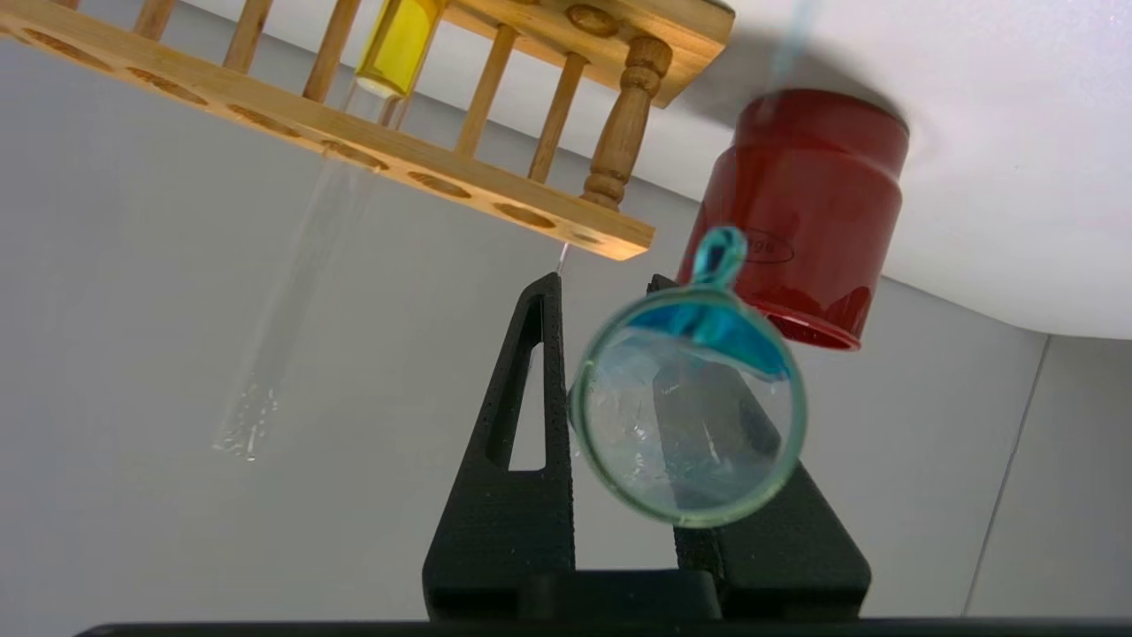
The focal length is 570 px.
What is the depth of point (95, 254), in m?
0.352
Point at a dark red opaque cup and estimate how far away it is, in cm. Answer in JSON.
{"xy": [803, 188], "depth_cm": 21.3}
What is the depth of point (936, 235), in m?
0.329
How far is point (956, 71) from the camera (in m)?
0.184
